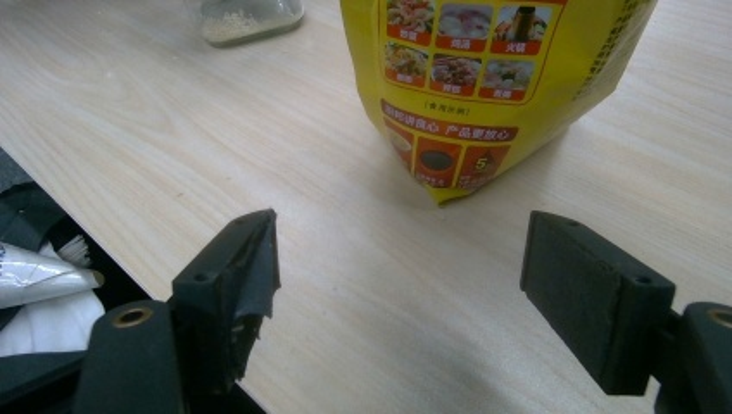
> How far into the scene is the spot at pixel (216, 266), counting from the camera?
The camera is 69mm from the spot at pixel (216, 266).
> Say which is more distant from the camera: the spot at pixel (706, 209) or the spot at pixel (404, 325).
That would be the spot at pixel (706, 209).
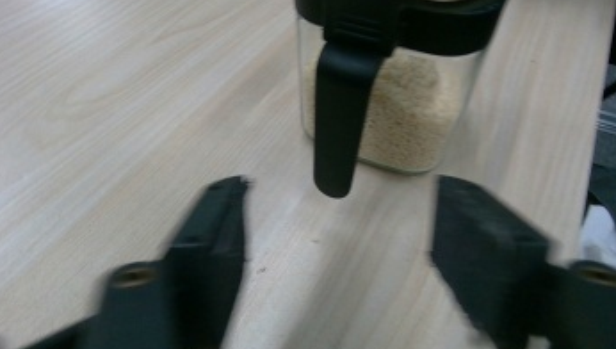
> How far into the scene is the spot at pixel (203, 29), counting from the camera?
The camera is 263mm from the spot at pixel (203, 29).
> Say which is more distant from the camera: the container near (405, 114) or the black clasp near (337, 114).
That would be the container.
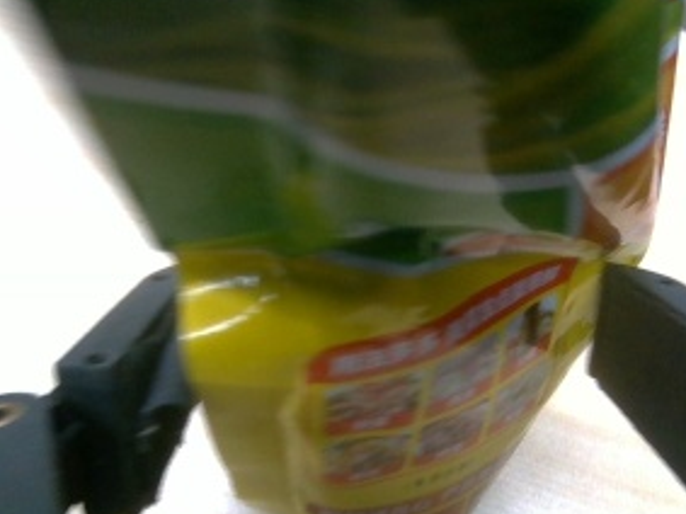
> How far into the scene is the spot at pixel (30, 200), counting from the camera?
The camera is 227mm from the spot at pixel (30, 200).
> Say which is more distant from the camera: the spot at pixel (170, 393) or the spot at pixel (10, 129).
That would be the spot at pixel (10, 129).
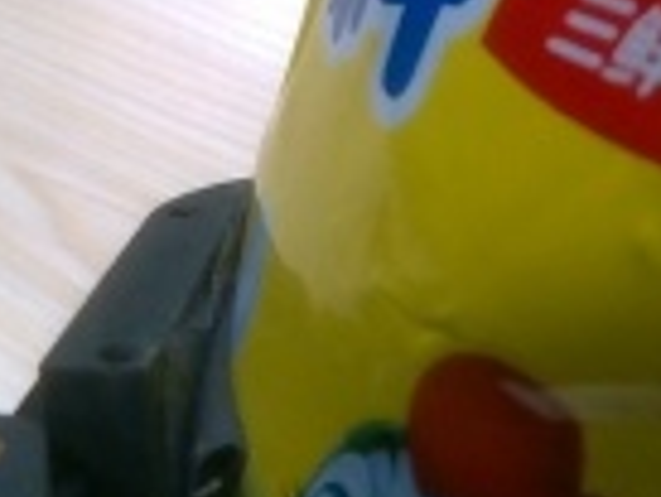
> How far into the scene is the spot at pixel (132, 422), counting from the camera?
The camera is 75mm from the spot at pixel (132, 422).
> Say which is more distant from the camera: the spot at pixel (291, 7) or the spot at pixel (16, 267).
That would be the spot at pixel (291, 7).
